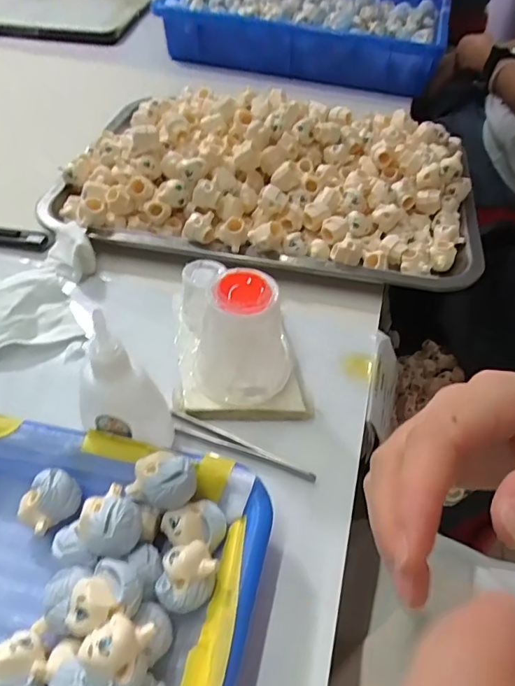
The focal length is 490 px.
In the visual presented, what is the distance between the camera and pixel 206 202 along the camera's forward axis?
37.2cm

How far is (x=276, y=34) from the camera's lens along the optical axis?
60.3cm

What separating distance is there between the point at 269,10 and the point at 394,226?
39.7 cm

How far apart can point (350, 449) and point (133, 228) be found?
239mm

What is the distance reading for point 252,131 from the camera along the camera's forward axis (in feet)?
1.262

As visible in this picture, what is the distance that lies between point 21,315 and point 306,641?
26.2 centimetres

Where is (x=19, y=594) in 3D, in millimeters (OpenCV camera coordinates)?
(-104, 111, 215)

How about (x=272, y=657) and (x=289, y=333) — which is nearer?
(x=272, y=657)

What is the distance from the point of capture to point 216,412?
28.1cm

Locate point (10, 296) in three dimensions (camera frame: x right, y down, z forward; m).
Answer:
(-0.161, -0.030, 0.330)

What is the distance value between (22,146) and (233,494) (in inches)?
26.06

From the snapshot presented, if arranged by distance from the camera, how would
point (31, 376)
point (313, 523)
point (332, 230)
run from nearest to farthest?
point (313, 523) < point (31, 376) < point (332, 230)

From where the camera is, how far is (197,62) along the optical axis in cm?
65.1

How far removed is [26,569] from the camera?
22.3cm

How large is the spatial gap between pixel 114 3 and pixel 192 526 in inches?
35.06

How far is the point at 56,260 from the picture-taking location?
370 mm

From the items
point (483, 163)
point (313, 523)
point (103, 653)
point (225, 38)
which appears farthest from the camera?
point (483, 163)

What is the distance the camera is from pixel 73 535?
21.2 cm

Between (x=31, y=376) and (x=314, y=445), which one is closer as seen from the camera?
(x=314, y=445)

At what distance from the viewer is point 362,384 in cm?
31.2

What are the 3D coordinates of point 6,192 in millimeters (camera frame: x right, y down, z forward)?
(-365, -218, 745)

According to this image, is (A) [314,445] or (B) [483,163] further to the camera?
(B) [483,163]

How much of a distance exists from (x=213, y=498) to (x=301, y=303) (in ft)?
0.566
